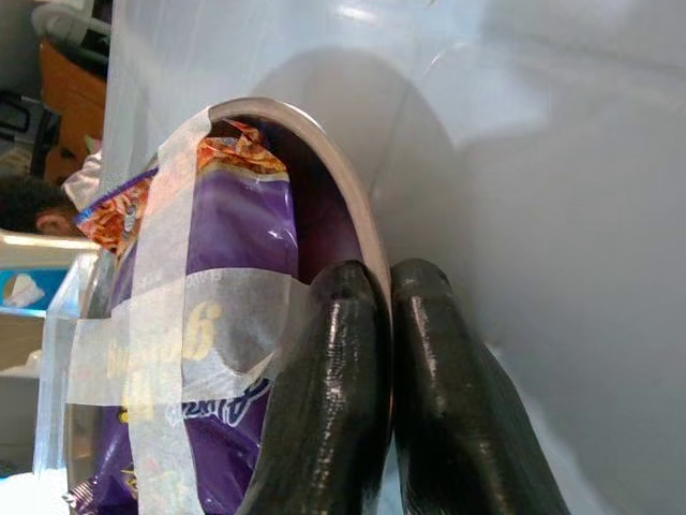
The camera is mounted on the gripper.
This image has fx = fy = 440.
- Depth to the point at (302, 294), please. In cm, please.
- ~12.0 cm
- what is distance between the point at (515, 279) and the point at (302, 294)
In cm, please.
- ~5.6 cm
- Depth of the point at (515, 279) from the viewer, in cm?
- ~9.0 cm
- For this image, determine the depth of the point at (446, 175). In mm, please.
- ~108 mm
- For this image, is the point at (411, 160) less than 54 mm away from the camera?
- No
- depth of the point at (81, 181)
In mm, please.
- ~940 mm
